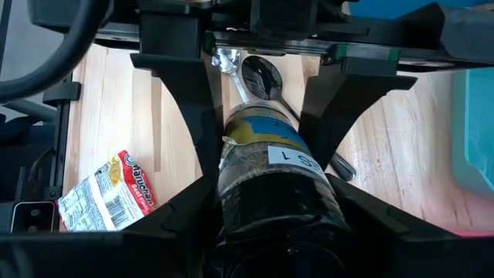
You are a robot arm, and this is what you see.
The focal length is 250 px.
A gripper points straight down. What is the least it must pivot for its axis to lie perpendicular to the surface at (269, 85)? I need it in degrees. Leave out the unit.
28
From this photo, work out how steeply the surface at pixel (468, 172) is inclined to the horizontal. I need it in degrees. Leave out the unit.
79
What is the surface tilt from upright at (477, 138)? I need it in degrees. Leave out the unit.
89
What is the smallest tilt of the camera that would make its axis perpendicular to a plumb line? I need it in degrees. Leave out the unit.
73
